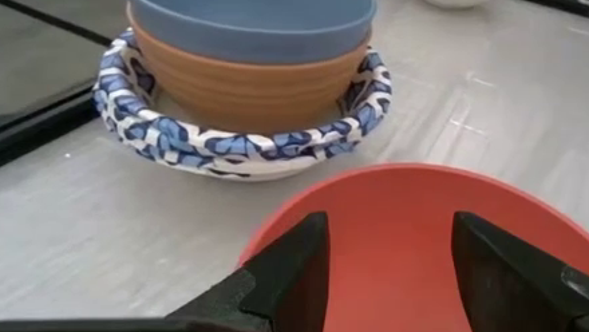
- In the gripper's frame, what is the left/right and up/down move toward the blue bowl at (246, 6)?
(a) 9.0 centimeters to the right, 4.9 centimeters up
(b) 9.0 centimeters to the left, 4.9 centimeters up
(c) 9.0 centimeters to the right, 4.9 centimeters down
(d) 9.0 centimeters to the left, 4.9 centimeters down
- (b) 9.0 centimeters to the left, 4.9 centimeters up
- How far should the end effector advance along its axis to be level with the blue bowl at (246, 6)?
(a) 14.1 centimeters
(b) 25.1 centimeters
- (b) 25.1 centimeters
